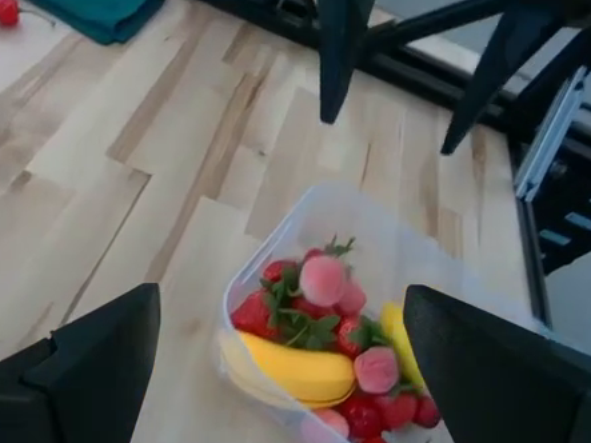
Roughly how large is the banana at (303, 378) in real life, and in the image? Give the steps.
Physical size ~ 8.4 cm
Edge pixels: (224, 361), (353, 390)
Size in the image = sqrt((353 - 224)**2 + (390 - 361)**2) = 132 px
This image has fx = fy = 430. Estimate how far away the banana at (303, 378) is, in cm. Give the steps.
Distance from the camera = focal length * physical size / size in the image = 430 * 8.4 / 132 = 27.4 cm
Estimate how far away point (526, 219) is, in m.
0.47
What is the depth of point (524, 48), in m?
0.16
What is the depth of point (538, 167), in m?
0.49
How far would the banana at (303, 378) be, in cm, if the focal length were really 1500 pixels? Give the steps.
Distance from the camera = focal length * physical size / size in the image = 1500 * 8.4 / 132 = 95.5 cm
